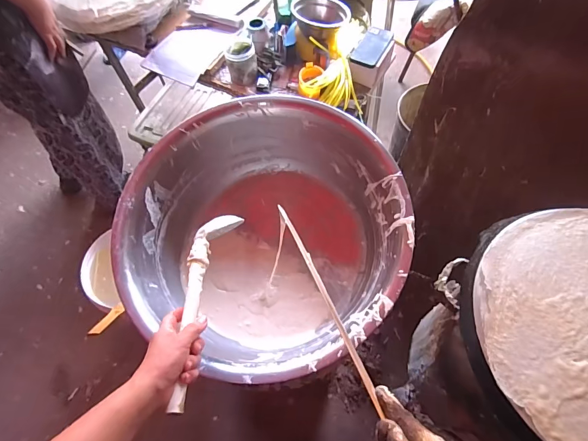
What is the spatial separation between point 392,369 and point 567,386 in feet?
2.794

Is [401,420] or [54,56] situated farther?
[54,56]

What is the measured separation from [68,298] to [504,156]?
5.157 feet

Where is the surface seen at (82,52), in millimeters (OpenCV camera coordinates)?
(-1246, -996, 2200)

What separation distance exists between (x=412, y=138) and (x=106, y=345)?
4.138 feet

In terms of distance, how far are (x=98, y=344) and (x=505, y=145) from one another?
4.902 feet

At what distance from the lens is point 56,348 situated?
1.305 m

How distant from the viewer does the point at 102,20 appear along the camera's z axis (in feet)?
3.396

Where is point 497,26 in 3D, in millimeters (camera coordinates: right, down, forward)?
(458, -434, 777)

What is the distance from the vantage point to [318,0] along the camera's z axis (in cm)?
105.6

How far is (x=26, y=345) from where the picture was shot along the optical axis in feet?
4.304

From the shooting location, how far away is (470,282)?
1.726 feet

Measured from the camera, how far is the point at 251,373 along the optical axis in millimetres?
584

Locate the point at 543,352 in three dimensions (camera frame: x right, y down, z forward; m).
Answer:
(0.336, 0.177, 0.462)

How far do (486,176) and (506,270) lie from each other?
608 millimetres

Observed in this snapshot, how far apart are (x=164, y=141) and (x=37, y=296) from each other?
1.049 m

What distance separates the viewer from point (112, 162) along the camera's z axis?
1.349 meters

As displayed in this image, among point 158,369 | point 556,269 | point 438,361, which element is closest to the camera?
point 158,369

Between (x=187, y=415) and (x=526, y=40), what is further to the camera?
(x=187, y=415)

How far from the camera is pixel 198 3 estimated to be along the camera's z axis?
49.16 inches

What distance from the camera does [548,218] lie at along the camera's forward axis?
0.561 m

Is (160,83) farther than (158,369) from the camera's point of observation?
Yes

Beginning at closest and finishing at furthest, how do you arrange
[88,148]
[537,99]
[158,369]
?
[158,369] < [537,99] < [88,148]
